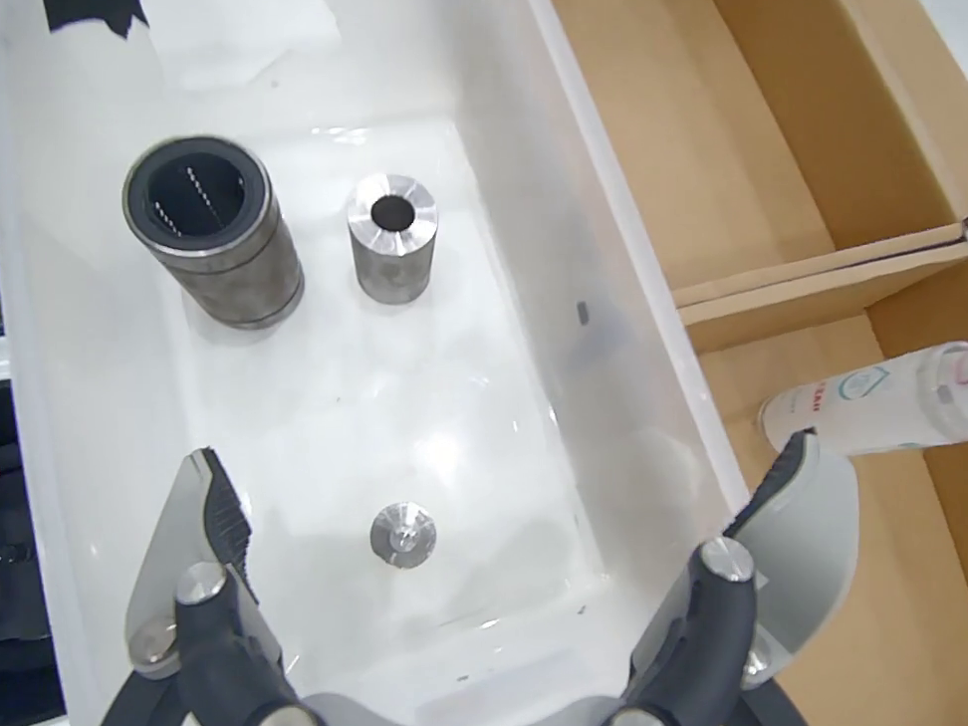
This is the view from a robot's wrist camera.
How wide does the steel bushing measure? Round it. 3 cm.
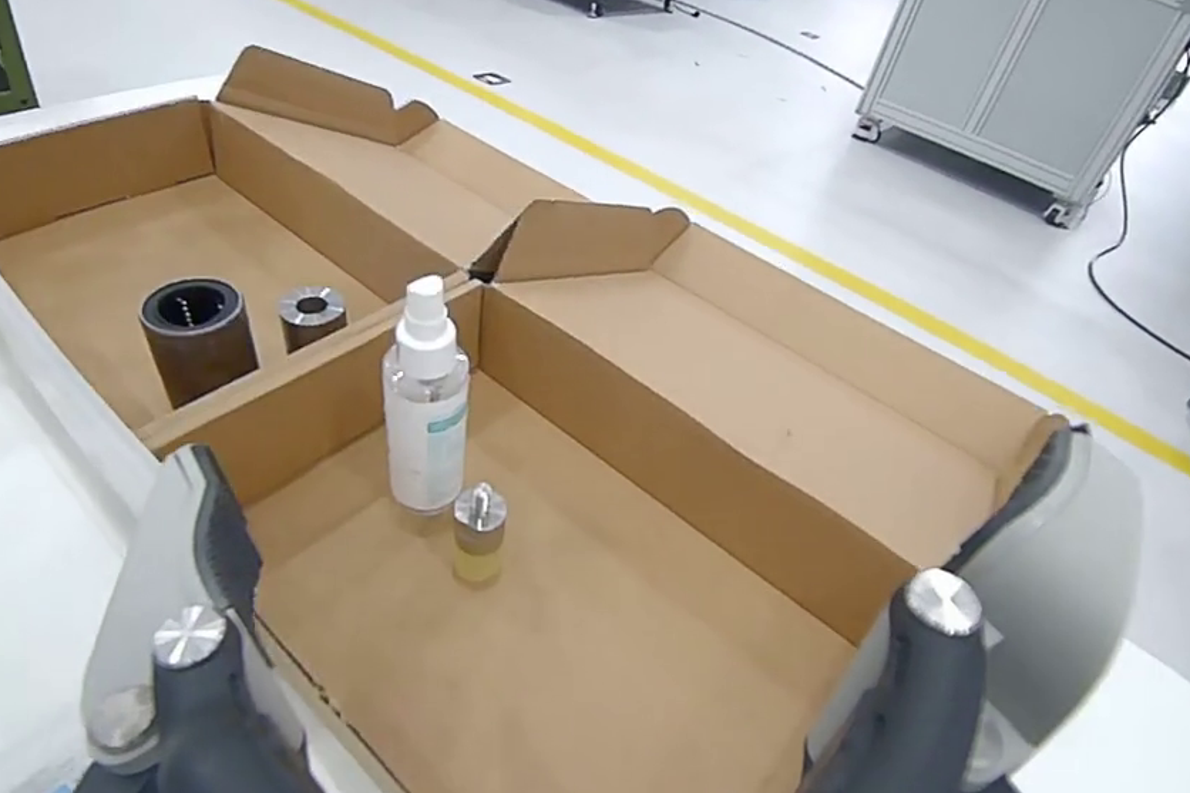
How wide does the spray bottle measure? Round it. 4 cm.
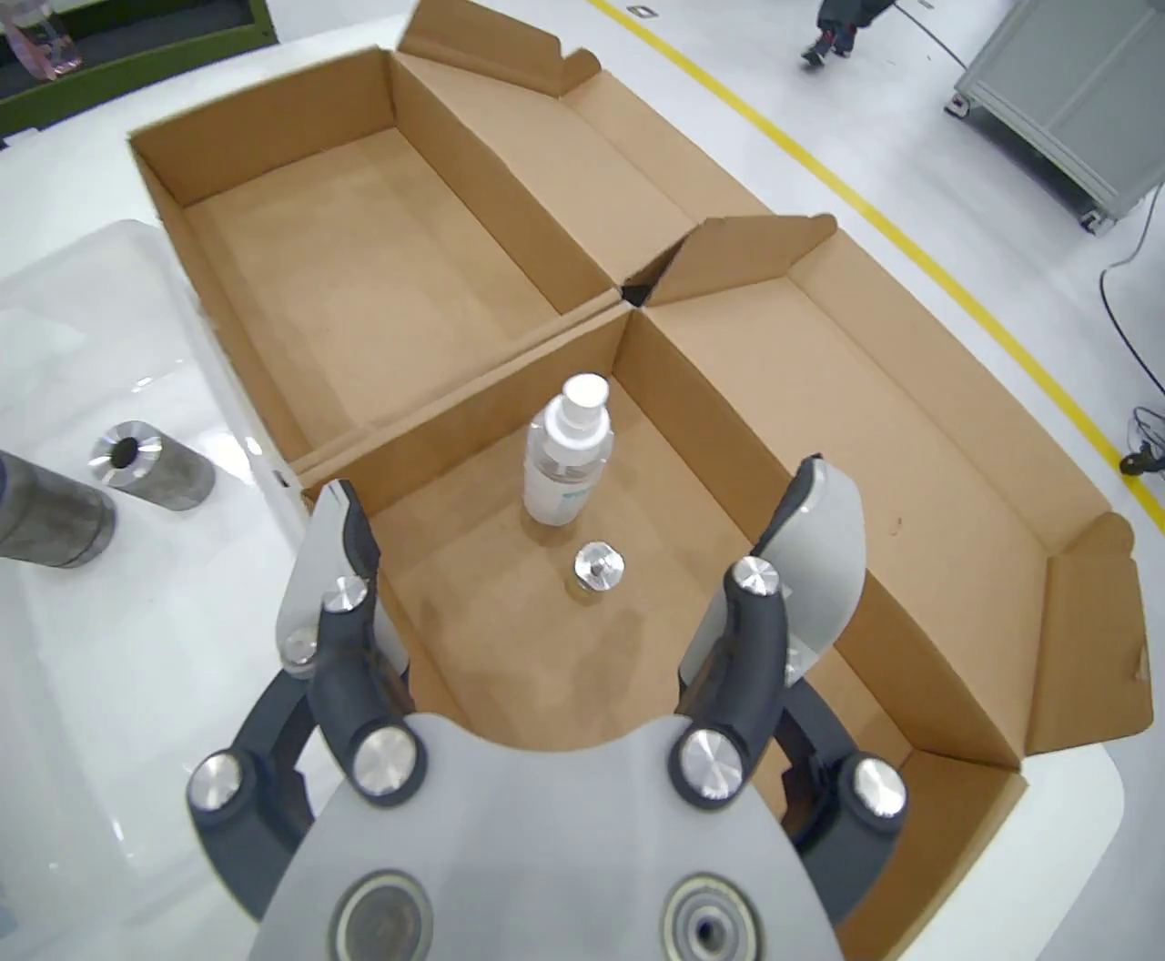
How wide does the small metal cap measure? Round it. 3 cm.
